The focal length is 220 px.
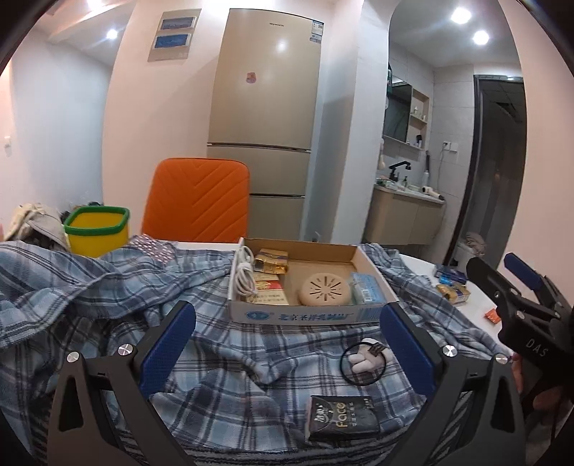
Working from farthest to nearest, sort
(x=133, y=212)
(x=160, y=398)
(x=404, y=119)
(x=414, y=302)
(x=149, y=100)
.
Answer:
1. (x=404, y=119)
2. (x=133, y=212)
3. (x=149, y=100)
4. (x=414, y=302)
5. (x=160, y=398)

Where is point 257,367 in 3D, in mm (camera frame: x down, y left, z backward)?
(126, 28, -190)

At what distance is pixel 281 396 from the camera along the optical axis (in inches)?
7.01

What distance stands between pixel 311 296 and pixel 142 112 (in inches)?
64.30

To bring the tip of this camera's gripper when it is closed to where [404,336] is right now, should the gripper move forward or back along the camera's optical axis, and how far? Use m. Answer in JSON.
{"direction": "back", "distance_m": 0.053}

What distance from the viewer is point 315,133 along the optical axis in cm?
151.2

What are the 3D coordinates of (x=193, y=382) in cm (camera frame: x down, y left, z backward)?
(14.5, 9.4, -17.5)

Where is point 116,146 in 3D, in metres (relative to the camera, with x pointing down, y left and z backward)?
(-0.675, 1.228, -1.144)

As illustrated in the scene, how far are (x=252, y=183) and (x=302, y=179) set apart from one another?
25.8 centimetres

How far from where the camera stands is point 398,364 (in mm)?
218

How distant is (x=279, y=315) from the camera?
0.870 ft

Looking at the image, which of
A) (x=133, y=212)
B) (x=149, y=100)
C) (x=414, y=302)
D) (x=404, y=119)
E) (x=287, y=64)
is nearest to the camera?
(x=414, y=302)

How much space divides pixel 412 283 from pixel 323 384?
251 mm

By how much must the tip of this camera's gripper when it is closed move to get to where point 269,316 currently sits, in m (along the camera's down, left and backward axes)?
(0.063, 0.021, -0.135)

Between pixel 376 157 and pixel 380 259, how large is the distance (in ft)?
3.23

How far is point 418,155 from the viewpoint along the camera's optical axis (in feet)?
5.76

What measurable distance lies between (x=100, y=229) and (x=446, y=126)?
244.6cm

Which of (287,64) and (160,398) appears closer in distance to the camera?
(160,398)

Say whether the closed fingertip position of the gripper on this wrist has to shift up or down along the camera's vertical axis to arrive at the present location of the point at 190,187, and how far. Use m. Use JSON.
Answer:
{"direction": "up", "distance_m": 0.195}

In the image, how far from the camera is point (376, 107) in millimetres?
1090

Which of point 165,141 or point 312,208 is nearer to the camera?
point 165,141

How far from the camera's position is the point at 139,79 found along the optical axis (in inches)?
38.81

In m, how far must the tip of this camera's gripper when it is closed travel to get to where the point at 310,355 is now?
0.13

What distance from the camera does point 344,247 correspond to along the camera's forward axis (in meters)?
0.44

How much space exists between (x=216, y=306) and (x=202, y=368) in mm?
108

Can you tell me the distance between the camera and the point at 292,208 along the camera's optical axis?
1154 millimetres

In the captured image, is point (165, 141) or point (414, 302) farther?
point (165, 141)
